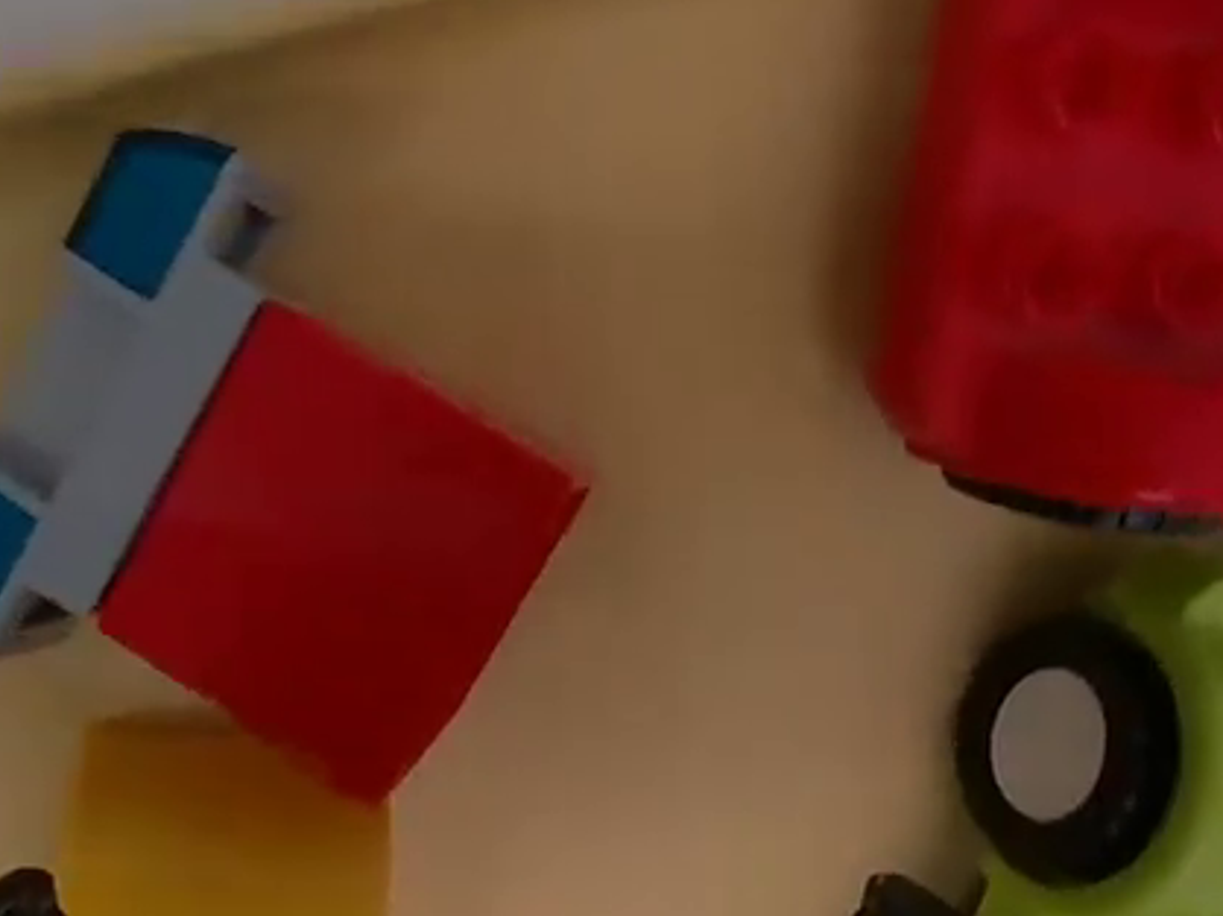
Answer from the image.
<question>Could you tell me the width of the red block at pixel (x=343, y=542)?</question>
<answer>roughly 3.2cm</answer>
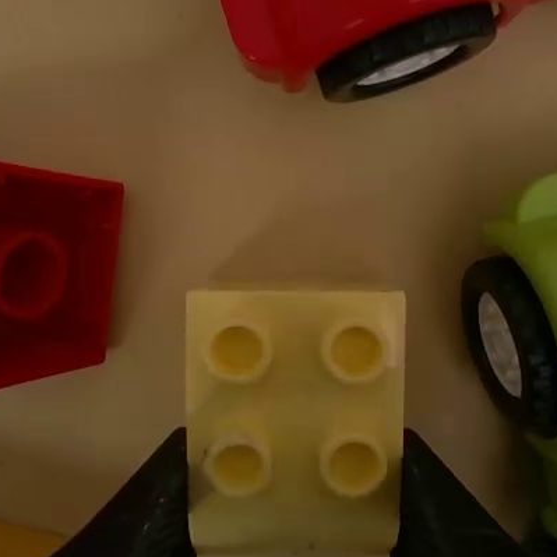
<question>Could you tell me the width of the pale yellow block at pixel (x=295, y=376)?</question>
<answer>roughly 3.2cm</answer>
